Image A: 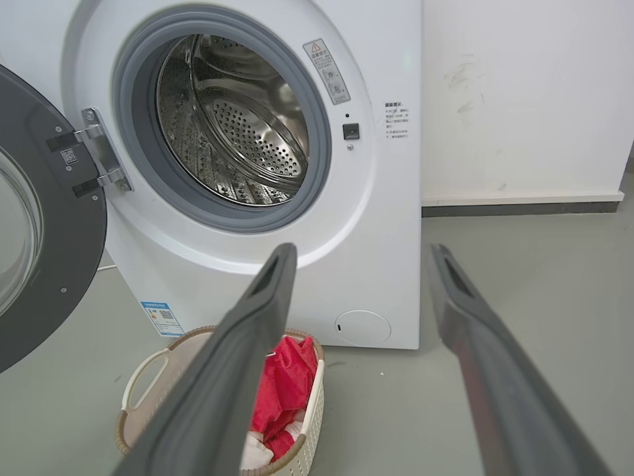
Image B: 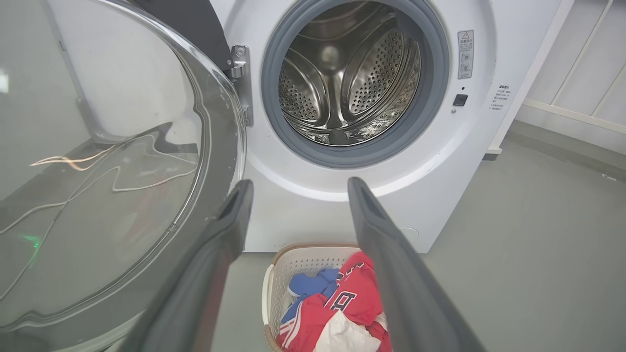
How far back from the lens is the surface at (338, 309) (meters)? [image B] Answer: Roughly 0.474 metres
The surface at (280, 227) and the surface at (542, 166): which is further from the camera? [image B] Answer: The surface at (542, 166)
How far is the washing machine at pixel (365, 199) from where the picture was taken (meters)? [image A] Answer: Roughly 0.501 metres
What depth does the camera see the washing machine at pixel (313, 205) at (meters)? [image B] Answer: Roughly 0.569 metres
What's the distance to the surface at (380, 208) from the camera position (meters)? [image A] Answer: Roughly 0.495 metres
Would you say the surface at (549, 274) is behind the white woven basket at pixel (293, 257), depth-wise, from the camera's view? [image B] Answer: Yep
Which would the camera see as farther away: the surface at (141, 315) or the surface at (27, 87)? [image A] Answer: The surface at (141, 315)
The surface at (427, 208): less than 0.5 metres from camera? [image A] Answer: Nope
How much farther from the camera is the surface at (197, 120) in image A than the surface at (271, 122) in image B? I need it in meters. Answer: 0.409 metres
